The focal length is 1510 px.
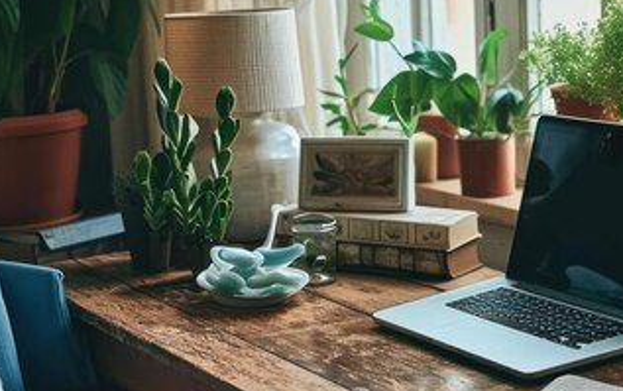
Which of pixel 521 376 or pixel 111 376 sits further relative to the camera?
pixel 111 376

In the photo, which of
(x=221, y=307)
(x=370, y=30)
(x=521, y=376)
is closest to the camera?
(x=521, y=376)

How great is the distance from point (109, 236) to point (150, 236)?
1.16 ft

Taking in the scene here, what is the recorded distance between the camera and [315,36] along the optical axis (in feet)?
9.64

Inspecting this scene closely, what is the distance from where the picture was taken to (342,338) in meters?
2.10

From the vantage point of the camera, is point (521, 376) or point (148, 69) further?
point (148, 69)

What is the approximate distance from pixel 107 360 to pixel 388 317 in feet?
1.63

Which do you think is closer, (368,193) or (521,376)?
(521,376)

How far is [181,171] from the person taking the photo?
2482 mm

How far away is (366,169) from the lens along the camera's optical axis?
249 cm

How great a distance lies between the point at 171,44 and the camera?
2609 mm

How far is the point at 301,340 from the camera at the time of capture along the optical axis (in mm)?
2095

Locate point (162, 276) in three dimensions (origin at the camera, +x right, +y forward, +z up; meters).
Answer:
(-0.25, 2.52, -0.13)

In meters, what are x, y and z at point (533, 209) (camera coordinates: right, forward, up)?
(0.33, 2.20, -0.02)

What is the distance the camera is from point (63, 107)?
123 inches

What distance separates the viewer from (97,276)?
101 inches

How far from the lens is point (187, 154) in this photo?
2488 mm

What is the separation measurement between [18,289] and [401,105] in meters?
0.76

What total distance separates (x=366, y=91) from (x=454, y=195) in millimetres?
296

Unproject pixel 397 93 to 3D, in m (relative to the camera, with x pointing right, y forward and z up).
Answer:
(0.15, 2.66, 0.18)

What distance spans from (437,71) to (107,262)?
0.67 meters

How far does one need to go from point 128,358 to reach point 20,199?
645 millimetres

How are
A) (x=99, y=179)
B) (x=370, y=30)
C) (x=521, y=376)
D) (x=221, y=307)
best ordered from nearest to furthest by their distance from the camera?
1. (x=521, y=376)
2. (x=221, y=307)
3. (x=370, y=30)
4. (x=99, y=179)
